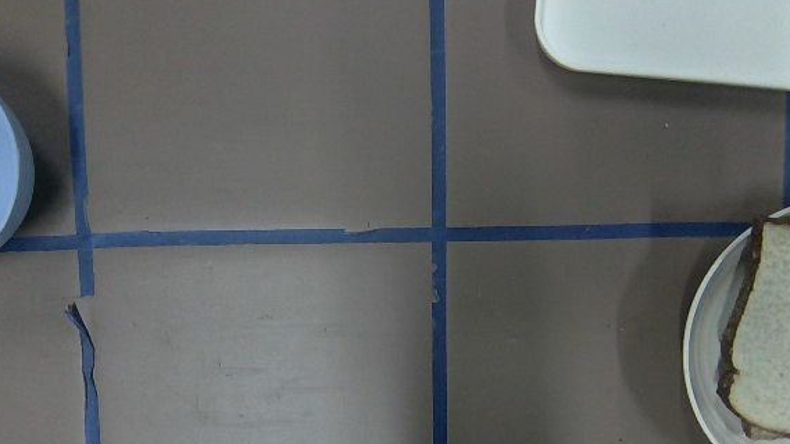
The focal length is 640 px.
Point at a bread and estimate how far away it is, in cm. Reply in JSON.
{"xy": [779, 337], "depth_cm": 41.7}
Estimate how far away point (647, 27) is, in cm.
43.0
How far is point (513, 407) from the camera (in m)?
0.453
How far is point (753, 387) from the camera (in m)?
0.422
